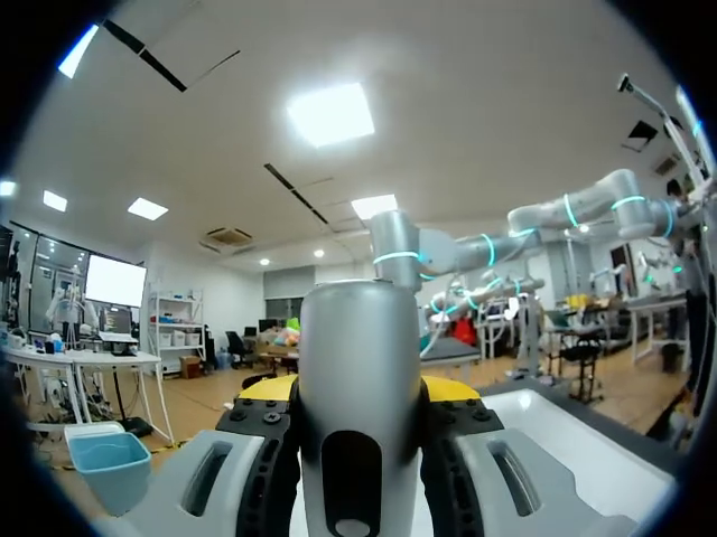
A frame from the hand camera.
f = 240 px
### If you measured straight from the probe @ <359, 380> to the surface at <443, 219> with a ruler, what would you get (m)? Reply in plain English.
roughly 4.12 m

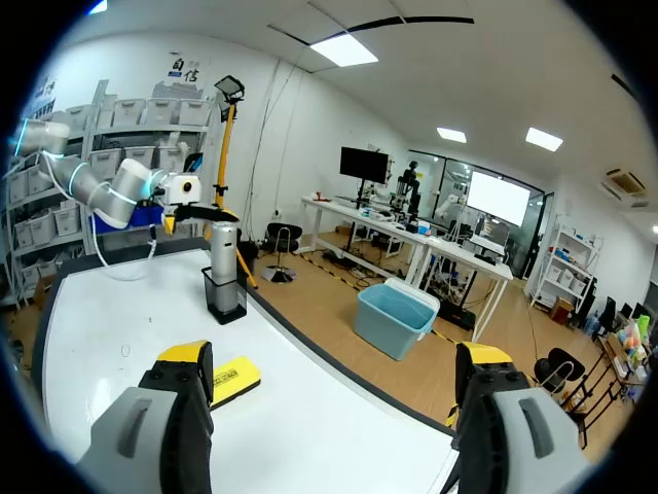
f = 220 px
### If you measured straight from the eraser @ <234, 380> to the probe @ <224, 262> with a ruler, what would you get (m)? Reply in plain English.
roughly 0.21 m

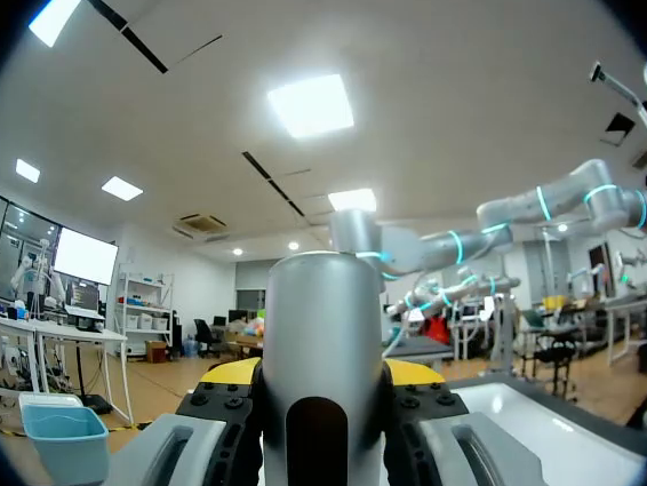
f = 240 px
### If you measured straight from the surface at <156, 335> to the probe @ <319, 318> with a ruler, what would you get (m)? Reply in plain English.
roughly 5.07 m

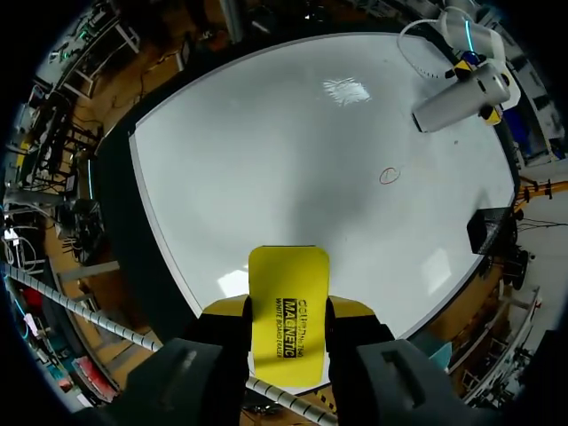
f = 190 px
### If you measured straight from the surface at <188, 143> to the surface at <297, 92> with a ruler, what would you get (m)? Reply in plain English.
roughly 0.18 m

